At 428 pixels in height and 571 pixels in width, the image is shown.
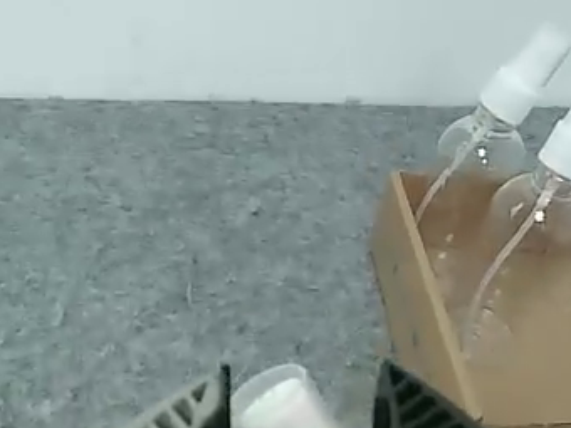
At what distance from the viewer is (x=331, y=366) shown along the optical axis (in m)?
0.36

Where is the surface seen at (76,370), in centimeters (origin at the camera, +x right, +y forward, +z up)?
(-9.3, 33.7, -6.9)

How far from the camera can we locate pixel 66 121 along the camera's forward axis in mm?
478

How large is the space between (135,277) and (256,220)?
0.272 ft

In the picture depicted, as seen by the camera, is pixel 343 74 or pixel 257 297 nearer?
pixel 257 297

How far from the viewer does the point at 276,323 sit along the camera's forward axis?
0.38 metres

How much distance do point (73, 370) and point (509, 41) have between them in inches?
16.59

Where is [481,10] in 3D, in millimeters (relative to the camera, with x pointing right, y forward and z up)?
(144, 566, 149)

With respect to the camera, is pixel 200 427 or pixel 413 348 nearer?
pixel 200 427

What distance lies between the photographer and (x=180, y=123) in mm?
495

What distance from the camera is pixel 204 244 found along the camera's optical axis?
414 millimetres

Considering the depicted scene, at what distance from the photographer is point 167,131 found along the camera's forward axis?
48.5 cm

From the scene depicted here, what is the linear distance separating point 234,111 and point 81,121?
0.323 ft

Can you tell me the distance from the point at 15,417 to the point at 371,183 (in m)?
0.26

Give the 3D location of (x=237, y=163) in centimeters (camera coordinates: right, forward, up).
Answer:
(-3.0, 47.4, 3.1)

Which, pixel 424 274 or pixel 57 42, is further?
pixel 57 42

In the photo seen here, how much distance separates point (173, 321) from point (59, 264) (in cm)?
6.7

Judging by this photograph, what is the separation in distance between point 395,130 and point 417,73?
0.265 feet

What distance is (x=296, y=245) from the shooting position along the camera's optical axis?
16.88 inches

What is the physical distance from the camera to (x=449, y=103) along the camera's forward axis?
615 millimetres

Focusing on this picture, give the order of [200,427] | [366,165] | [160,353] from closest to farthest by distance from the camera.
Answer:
1. [200,427]
2. [160,353]
3. [366,165]

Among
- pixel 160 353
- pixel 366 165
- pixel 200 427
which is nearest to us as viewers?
pixel 200 427

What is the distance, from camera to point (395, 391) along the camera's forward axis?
4.46 inches
